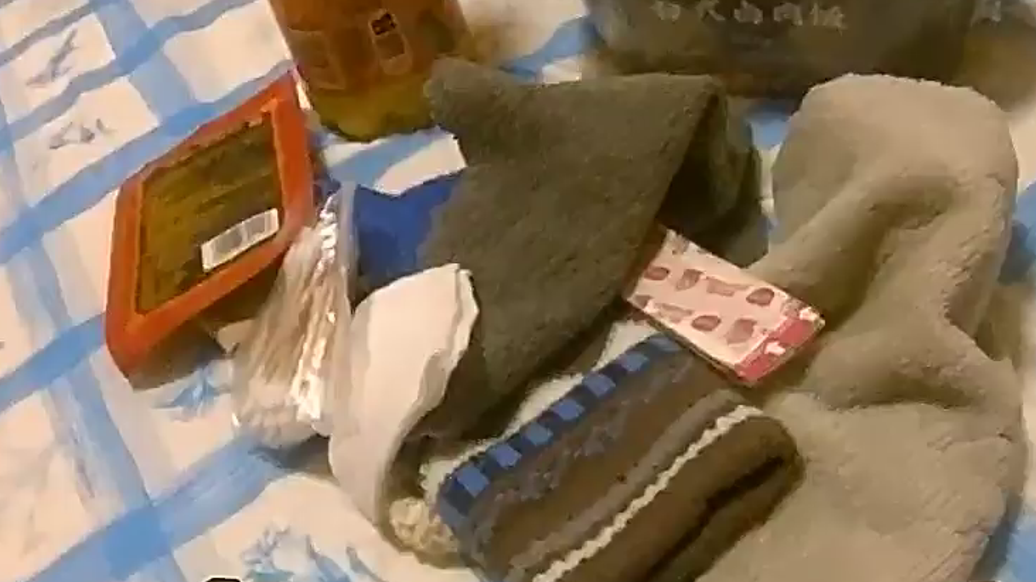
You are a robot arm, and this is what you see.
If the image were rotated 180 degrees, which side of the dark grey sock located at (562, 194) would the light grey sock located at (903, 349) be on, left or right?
left
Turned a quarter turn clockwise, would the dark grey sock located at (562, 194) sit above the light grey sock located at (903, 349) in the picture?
yes
